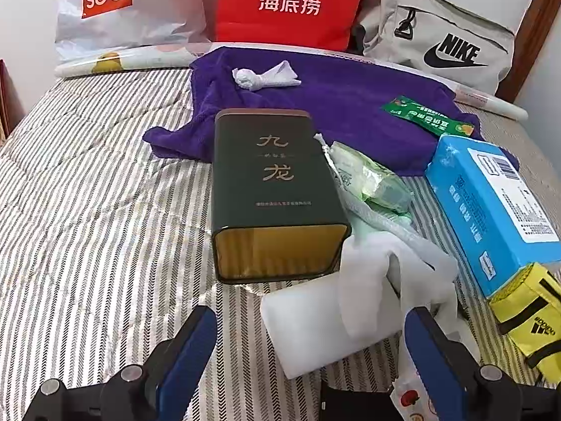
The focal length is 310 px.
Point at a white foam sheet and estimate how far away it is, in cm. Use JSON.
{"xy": [316, 323], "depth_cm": 16.3}
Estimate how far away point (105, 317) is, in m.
0.167
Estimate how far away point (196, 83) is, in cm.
29.1
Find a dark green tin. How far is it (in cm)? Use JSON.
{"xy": [271, 182], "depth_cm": 18.0}
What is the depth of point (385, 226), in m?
0.192
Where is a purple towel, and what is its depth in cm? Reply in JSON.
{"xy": [341, 97], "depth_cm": 38.8}
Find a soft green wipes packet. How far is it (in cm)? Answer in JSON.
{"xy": [376, 180], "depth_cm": 21.0}
